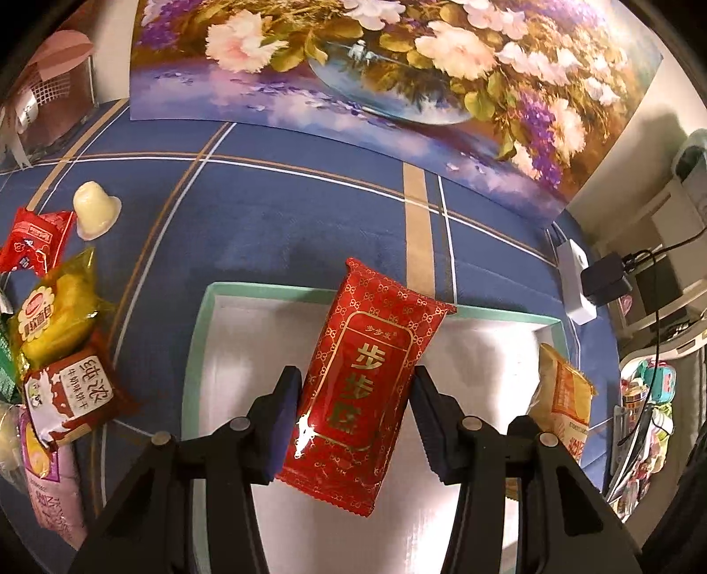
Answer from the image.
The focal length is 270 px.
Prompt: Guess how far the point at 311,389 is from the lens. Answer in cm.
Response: 10.6 cm

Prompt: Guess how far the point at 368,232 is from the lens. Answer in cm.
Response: 21.1 cm

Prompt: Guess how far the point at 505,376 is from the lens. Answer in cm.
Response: 19.4 cm

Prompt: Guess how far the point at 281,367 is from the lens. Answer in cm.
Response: 15.1 cm

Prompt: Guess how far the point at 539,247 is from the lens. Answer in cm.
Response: 29.1 cm

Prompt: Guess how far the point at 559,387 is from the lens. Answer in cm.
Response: 12.0 cm

